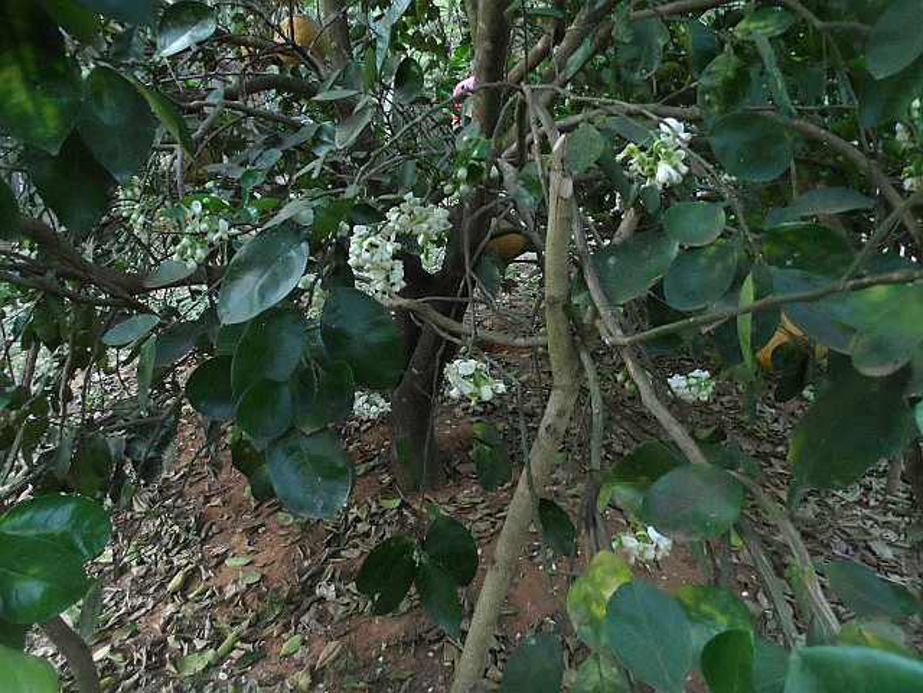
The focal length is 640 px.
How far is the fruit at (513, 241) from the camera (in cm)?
190.0
